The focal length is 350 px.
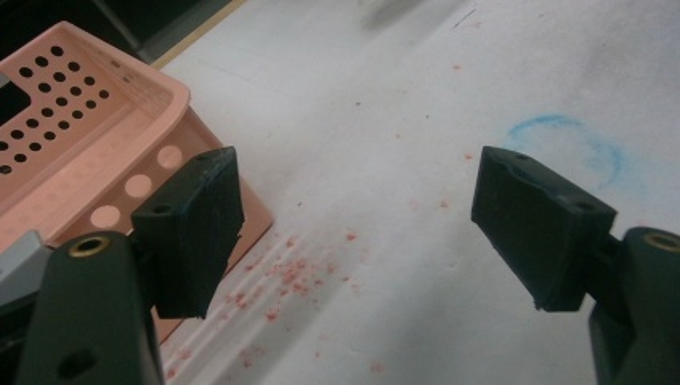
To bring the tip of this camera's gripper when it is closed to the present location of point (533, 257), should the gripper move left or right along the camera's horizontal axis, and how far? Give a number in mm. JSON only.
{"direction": "right", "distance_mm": 42}

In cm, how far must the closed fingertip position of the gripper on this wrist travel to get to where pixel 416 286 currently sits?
5.9

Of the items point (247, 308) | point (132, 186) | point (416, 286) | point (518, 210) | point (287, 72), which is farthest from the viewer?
point (287, 72)

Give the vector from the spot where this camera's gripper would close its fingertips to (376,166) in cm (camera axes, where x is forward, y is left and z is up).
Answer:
(7.9, -1.4, 1.0)

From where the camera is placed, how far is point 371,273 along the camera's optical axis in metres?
0.151

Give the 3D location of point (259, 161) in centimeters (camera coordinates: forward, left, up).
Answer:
(22.4, 5.2, 2.1)

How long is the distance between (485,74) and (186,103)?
16.1cm

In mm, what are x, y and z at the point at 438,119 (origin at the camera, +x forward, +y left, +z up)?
(190, -54, 40)

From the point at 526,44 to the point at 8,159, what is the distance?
41.5 cm

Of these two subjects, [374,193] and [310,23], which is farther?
[310,23]

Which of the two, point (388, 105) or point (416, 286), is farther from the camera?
point (388, 105)

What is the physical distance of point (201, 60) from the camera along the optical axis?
0.357 m

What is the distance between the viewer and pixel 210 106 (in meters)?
0.292

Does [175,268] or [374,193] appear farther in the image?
[374,193]

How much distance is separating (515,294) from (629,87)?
0.381 feet

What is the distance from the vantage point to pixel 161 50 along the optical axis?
149.2 cm

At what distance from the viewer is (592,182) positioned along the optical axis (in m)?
0.140

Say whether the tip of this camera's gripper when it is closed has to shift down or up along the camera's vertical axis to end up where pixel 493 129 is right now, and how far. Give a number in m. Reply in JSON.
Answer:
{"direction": "up", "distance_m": 0.027}

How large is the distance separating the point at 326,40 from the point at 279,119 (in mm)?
91

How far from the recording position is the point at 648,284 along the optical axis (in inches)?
2.29

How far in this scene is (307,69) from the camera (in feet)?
0.889

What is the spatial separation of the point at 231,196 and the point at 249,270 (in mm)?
83

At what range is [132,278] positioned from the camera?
0.062 meters

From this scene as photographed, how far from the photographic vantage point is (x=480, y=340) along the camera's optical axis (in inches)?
4.77

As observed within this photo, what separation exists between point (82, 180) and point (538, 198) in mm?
336

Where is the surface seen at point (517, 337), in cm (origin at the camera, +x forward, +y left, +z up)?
(11.8, -6.0, -4.9)

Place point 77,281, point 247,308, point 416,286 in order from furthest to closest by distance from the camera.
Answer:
point 247,308 > point 416,286 > point 77,281
